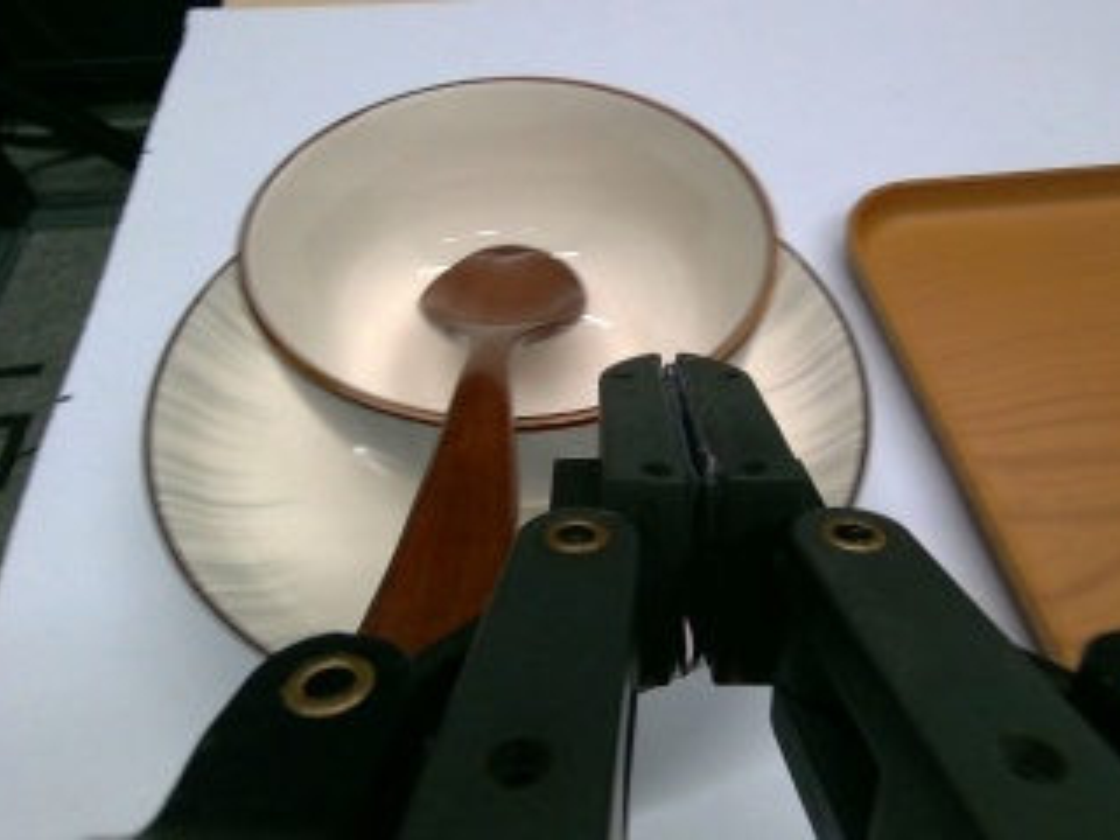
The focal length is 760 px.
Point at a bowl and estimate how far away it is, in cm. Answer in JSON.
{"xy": [554, 166], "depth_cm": 20.9}
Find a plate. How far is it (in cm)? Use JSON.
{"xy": [281, 467], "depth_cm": 19.8}
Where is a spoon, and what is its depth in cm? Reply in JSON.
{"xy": [502, 299], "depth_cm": 20.5}
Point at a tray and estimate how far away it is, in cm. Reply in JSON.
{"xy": [1118, 306], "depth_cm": 25.9}
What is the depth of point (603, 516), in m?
0.079
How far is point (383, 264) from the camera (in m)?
0.204
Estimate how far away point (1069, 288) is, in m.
0.263
